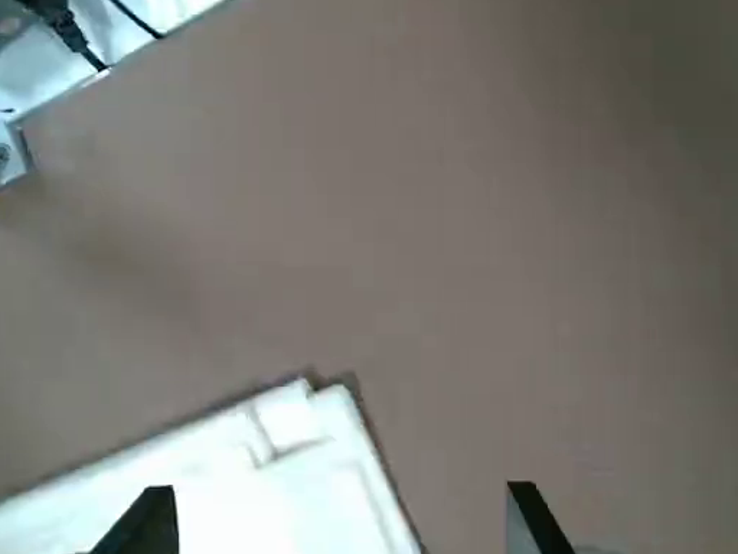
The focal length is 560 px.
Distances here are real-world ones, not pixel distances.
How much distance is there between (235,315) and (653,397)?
0.273m

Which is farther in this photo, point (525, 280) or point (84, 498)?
point (84, 498)

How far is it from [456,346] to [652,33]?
219 mm

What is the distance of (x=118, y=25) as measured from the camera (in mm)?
393

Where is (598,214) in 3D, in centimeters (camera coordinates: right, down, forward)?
(13.9, -3.8, 33.5)

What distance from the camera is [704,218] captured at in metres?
0.324

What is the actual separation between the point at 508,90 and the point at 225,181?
19.3cm

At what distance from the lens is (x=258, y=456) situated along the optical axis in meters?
0.379

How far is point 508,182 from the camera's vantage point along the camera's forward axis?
0.345 meters

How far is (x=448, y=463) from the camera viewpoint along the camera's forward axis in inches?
14.10

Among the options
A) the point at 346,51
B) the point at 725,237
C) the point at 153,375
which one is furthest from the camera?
the point at 153,375

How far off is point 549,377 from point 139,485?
29.8 cm

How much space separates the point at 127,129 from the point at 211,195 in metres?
0.078

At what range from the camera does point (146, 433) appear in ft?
1.312

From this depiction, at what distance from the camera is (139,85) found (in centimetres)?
39.0

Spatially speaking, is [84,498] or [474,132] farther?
[84,498]

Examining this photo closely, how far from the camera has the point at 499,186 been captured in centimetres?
34.7

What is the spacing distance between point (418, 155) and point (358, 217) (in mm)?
55

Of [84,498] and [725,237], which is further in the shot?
[84,498]

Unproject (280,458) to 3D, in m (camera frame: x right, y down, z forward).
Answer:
(-0.060, 0.123, 0.375)

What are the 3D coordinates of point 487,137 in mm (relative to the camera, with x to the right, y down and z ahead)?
(74, -86, 347)

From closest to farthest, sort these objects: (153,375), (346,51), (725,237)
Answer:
(725,237) → (346,51) → (153,375)

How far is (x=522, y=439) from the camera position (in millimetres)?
348
